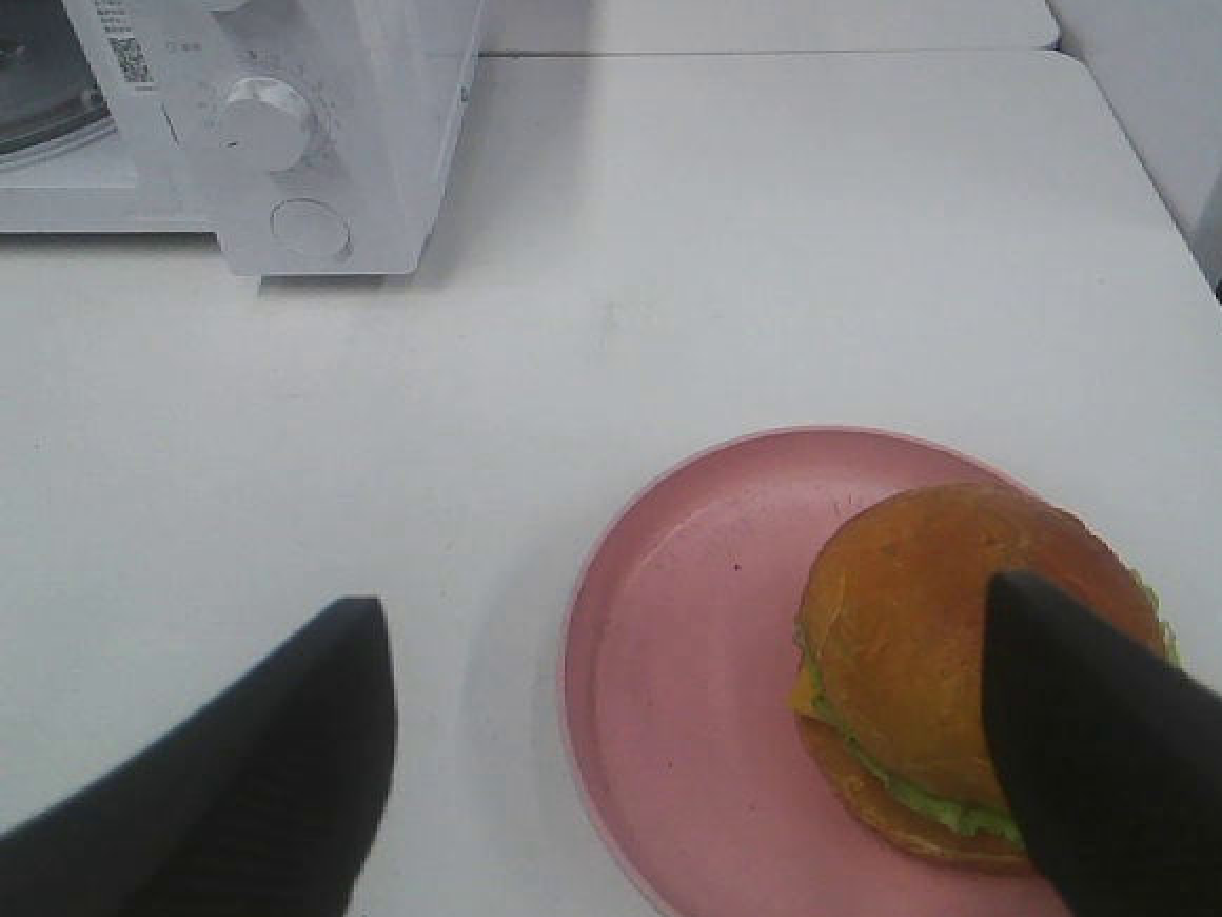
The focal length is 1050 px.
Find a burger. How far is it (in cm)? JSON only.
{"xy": [907, 629], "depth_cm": 29.6}
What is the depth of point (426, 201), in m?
0.546
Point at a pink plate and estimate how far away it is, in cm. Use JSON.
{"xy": [675, 694], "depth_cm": 38.2}
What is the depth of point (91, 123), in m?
0.527
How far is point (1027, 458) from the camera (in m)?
0.467
